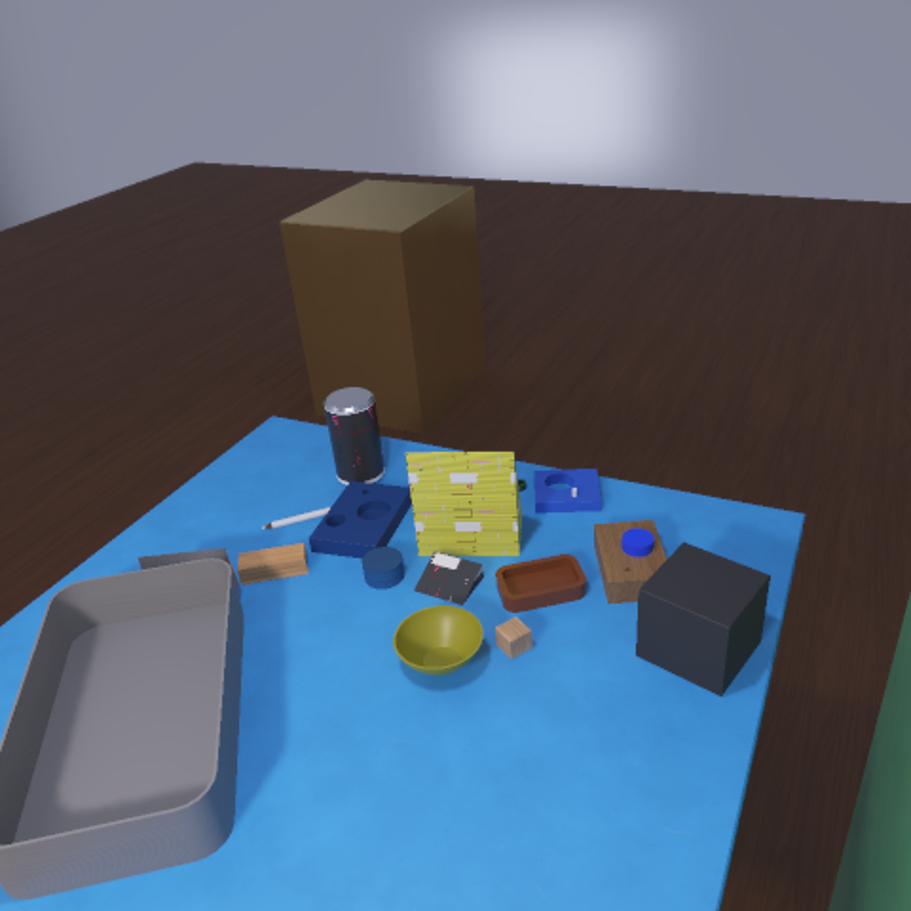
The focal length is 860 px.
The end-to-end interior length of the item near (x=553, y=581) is 8.1 centimeters.
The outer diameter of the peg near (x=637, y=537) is 3.5 centimeters.
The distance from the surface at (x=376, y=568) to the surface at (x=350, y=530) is 8.9 centimeters.
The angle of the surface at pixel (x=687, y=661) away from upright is 0°.
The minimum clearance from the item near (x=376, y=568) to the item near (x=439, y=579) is 2.1 centimeters.
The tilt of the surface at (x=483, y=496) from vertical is 0°.
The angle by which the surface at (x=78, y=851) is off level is 90°.
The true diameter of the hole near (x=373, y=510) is 4.3 centimeters.
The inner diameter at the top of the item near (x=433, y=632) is 8.5 centimeters.
